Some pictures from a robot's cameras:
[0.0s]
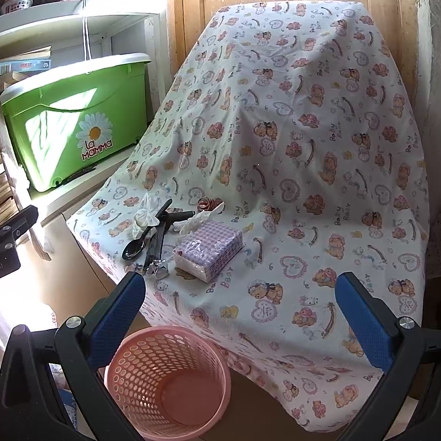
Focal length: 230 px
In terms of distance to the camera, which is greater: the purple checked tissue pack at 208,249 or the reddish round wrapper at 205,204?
reddish round wrapper

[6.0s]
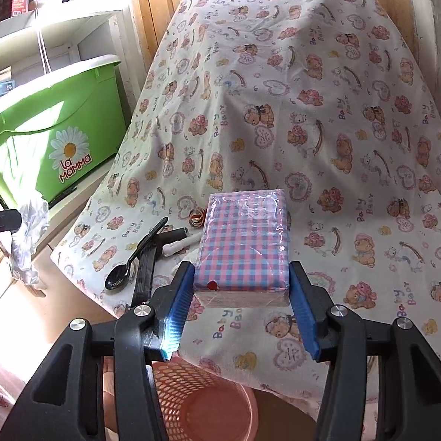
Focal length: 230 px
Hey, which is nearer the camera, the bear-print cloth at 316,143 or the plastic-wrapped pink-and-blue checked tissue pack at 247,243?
plastic-wrapped pink-and-blue checked tissue pack

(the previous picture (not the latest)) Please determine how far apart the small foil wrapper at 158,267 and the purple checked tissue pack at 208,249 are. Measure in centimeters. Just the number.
6.3

